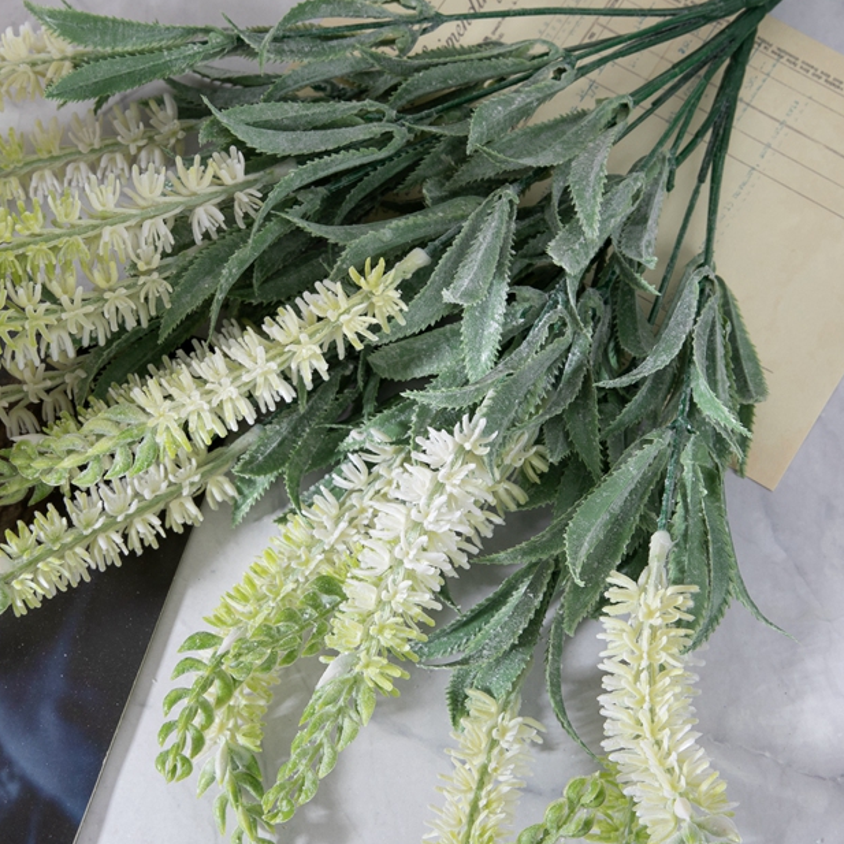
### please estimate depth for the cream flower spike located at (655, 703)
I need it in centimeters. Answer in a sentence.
In camera coordinates, the cream flower spike located at (655, 703) has a depth of 33.0 cm.

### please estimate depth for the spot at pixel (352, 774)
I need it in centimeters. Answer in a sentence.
In camera coordinates, the spot at pixel (352, 774) has a depth of 43.7 cm.

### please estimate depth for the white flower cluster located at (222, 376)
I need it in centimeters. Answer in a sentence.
In camera coordinates, the white flower cluster located at (222, 376) has a depth of 33.5 cm.

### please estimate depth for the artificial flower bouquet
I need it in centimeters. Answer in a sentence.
In camera coordinates, the artificial flower bouquet has a depth of 38.8 cm.

